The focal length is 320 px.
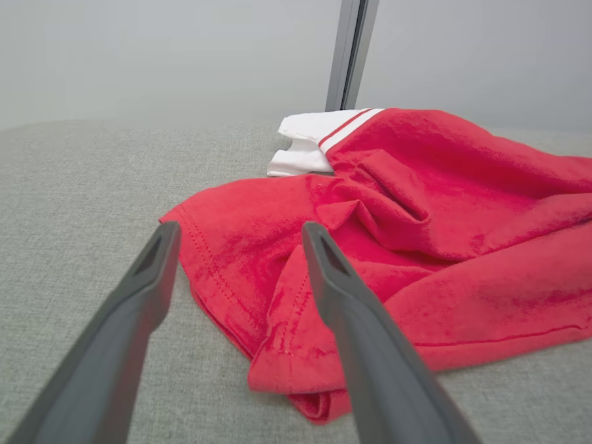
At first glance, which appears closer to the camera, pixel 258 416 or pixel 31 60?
pixel 258 416

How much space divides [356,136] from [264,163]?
8.6 cm

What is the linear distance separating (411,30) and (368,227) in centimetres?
56.1

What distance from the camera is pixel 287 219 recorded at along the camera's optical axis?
0.200 meters

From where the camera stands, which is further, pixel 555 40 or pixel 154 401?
pixel 555 40

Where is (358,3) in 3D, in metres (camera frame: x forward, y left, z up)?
(0.569, -0.112, 0.392)

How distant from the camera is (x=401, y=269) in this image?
7.22 inches

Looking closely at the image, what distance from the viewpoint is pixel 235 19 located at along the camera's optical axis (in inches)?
22.26

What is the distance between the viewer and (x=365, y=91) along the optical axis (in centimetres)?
69.0

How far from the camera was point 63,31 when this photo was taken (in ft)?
1.832

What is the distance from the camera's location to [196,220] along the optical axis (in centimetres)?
18.7

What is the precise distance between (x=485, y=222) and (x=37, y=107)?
0.903 meters

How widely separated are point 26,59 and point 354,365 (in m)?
0.877

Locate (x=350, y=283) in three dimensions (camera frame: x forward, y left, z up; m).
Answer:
(0.082, -0.013, -0.015)

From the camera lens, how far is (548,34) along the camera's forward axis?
62.3 centimetres

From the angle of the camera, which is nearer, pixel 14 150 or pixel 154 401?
pixel 154 401

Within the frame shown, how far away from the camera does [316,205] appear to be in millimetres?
218

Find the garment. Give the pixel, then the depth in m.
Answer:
(455, 212), 0.247 m
